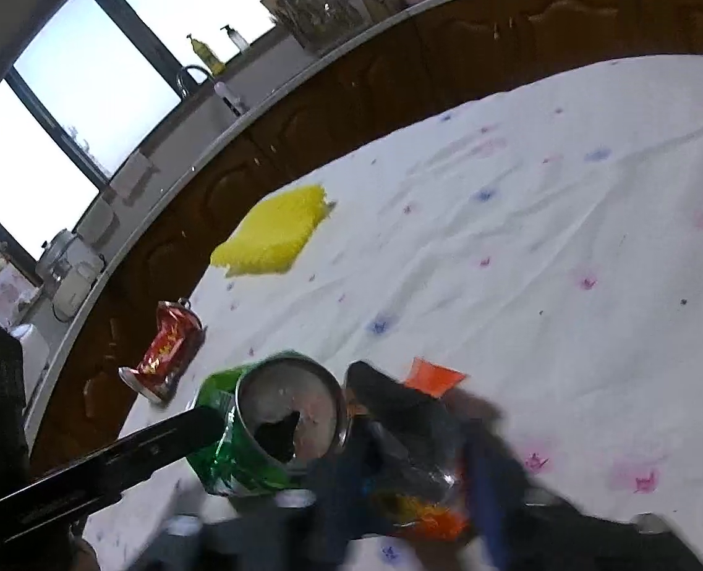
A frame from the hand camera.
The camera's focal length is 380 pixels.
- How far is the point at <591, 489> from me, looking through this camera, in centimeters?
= 8.3
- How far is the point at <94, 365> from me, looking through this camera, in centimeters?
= 91.4
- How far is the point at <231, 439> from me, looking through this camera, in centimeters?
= 13.9
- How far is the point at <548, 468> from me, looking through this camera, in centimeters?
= 9.7
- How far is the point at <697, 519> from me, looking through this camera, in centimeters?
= 5.4
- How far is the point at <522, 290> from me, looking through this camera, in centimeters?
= 15.2
